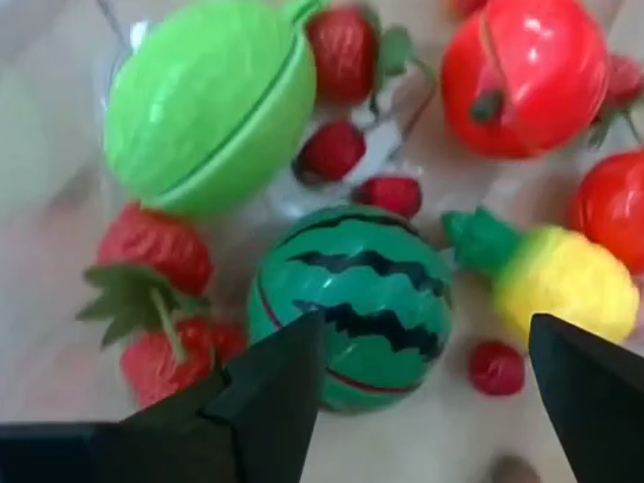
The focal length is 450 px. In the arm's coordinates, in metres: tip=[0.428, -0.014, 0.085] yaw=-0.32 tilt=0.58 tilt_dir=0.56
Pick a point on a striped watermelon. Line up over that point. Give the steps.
Striped watermelon: at (352, 267)
Spot straight below the gripper: (401, 327)
Error right in the image ≈ -0.014 m
Error up in the image ≈ 0.016 m
Image right, in the arm's axes = (cos(yaw), sin(yaw)) = (cos(-0.32), sin(-0.32)) = (0.949, -0.315)
Image up, in the arm's axes = (-sin(yaw), cos(yaw)) = (0.315, 0.949)
Move = error right × image right + error up × image up = -0.014 × (0.949, -0.315) + 0.016 × (0.315, 0.949) = (-0.008, 0.020) m
New position = tip + move = (0.428, -0.014) + (-0.008, 0.020) = (0.420, 0.006) m
Length of the move = √((-0.008)² + 0.020²) = 0.022 m
Already lined up (within 0.02 m)? 0.022 ≥ 0.02, so no
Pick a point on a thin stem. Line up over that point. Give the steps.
Thin stem: at (168, 325)
Spot straight below the gripper: (401, 327)
Error right in the image ≈ -0.061 m
Error up in the image ≈ 0.000 m
Image right, in the arm's axes = (cos(yaw), sin(yaw)) = (cos(-0.32), sin(-0.32)) = (0.949, -0.315)
Image up, in the arm's axes = (-sin(yaw), cos(yaw)) = (0.315, 0.949)
Move = error right × image right + error up × image up = -0.061 × (0.949, -0.315) + 0.000 × (0.315, 0.949) = (-0.058, 0.019) m
New position = tip + move = (0.428, -0.014) + (-0.058, 0.019) = (0.370, 0.005) m
Length of the move = √((-0.058)² + 0.019²) = 0.061 m
Already lined up (within 0.02 m)? 0.061 ≥ 0.02, so no
